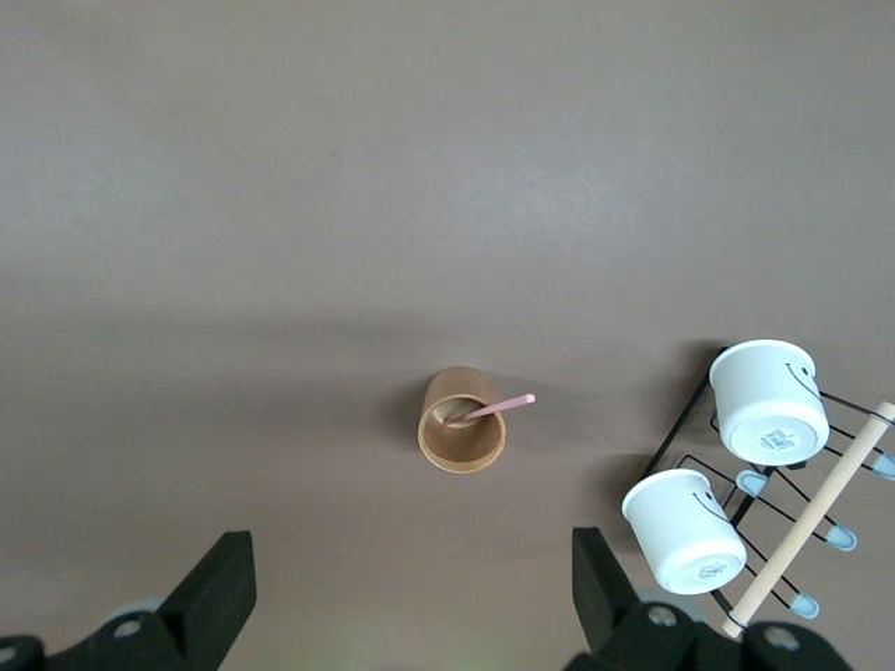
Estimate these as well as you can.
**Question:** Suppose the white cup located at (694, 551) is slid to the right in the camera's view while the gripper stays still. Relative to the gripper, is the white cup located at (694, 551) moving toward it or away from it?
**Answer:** away from it

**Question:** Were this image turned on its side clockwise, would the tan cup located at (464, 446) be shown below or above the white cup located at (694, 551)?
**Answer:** above

